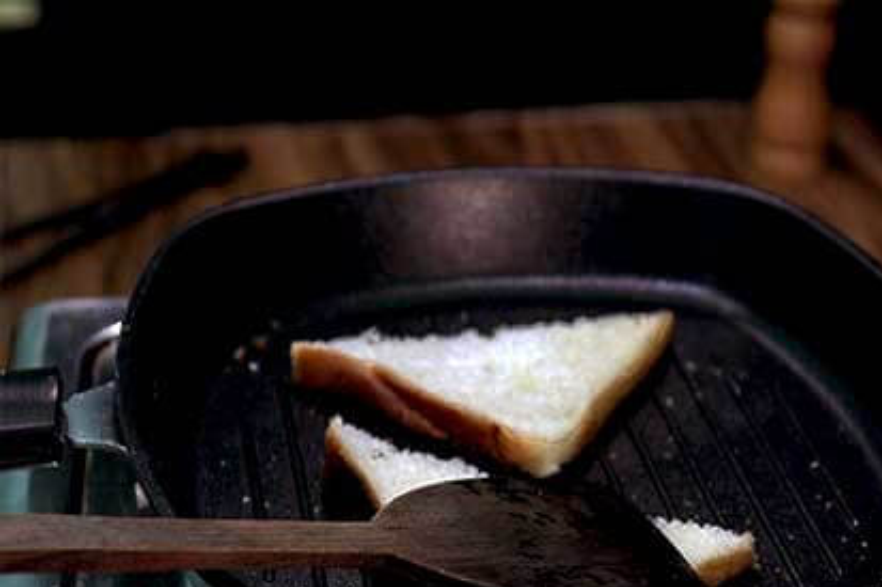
1. What's the depth of the toasted bread at (434, 470) in this frame? Tell me briefly.
Maybe 680 mm.
2. What's the depth of point (434, 342) in this frame? Tell me briefly.
Maybe 749 mm.
3. What's the depth of point (257, 280) in this frame? Tell me briefly.
Maybe 760 mm.
4. What's the depth of point (693, 398) in this frame? Tell me briefly.
Maybe 735 mm.
5. What's the depth of point (697, 280) in this frame? Tell me briefly.
Maybe 792 mm.
6. From point (257, 280), how far is the toasted bread at (434, 470)? Tell me briefly.
Just about 122 mm.
7. Checking: how far is point (697, 280) from point (693, 398)? Tell me briefly.
Just about 71 mm.
